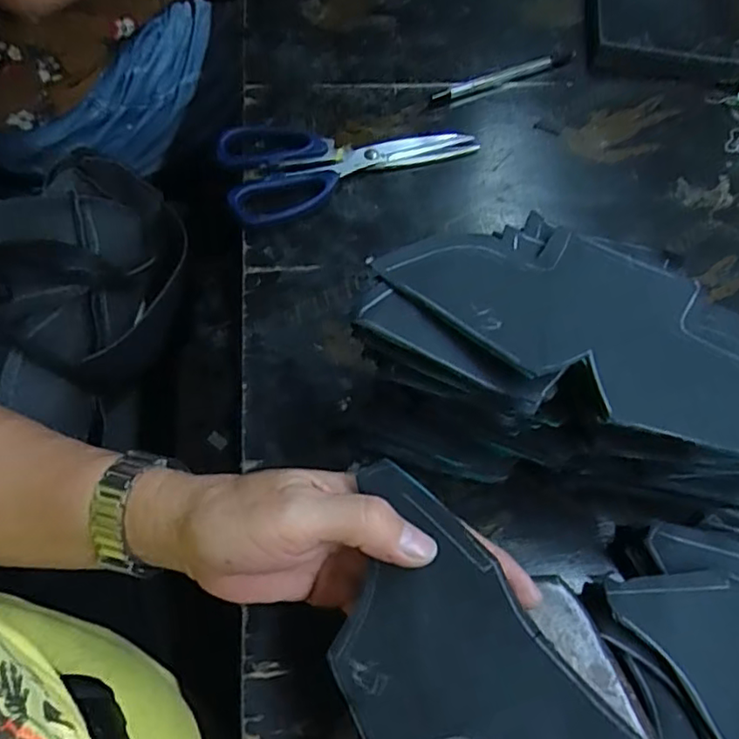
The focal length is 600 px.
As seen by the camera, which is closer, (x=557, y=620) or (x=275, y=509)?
(x=275, y=509)

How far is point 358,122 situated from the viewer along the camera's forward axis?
0.464 meters

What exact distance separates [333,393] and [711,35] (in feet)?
1.411

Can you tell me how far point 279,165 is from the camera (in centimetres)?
44.1

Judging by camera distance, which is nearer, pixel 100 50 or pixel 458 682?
pixel 458 682

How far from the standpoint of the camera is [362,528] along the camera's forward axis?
0.228 meters

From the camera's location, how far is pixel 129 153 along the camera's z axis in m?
0.655

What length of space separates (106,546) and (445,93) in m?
0.403

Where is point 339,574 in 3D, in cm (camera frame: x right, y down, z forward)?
(-1.3, 9.3, 27.5)

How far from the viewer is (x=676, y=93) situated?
1.601ft

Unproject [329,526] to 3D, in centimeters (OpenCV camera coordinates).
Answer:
(-1.5, 6.0, 22.9)

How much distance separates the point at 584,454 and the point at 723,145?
0.322 m

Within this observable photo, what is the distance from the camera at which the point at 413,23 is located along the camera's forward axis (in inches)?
20.46

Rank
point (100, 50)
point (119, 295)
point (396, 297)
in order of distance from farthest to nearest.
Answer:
point (100, 50) → point (119, 295) → point (396, 297)

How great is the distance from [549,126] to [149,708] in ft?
1.540

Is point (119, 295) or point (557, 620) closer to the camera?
point (557, 620)

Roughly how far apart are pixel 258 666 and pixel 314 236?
0.264 metres

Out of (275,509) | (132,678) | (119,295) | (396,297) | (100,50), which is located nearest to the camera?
(275,509)

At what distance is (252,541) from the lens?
0.233 m

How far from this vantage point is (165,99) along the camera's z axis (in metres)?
0.627

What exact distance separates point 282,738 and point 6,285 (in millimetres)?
347

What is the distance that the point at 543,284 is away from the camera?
273 mm

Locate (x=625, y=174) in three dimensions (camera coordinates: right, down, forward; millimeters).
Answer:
(192, -146, 450)
